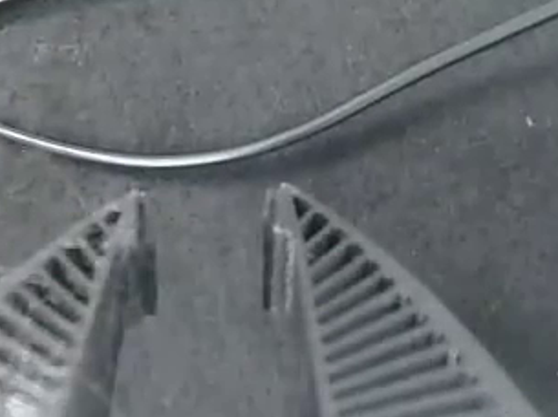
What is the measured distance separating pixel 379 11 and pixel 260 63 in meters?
0.027

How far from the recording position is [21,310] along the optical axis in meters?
0.104

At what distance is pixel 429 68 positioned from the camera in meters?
0.160

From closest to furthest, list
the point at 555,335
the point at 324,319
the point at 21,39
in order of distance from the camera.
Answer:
the point at 324,319 → the point at 555,335 → the point at 21,39

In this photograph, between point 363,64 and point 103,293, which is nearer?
point 103,293

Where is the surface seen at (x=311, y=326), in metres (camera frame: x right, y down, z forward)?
(0.004, 0.014, 0.105)

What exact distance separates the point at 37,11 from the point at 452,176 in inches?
3.80

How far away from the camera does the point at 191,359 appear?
163 mm

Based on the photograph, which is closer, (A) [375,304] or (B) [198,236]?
(A) [375,304]

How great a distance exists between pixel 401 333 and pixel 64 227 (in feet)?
0.295

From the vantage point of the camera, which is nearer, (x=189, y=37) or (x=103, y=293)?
(x=103, y=293)

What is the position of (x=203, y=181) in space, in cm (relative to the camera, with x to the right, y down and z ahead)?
(-1.5, -0.5, 16.9)

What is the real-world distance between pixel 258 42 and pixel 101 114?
3.7cm

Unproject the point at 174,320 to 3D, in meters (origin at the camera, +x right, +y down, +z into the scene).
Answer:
(-0.020, 0.022, 0.165)

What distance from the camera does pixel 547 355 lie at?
0.156 meters

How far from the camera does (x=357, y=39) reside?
0.558 feet

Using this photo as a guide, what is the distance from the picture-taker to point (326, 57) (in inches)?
6.70

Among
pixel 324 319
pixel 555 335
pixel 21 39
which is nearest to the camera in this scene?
pixel 324 319

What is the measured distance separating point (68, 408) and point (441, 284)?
0.087 metres

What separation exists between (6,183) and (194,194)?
0.135ft

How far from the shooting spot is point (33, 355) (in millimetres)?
96

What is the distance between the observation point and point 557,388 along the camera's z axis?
0.155 metres

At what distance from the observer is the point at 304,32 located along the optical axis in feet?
0.563
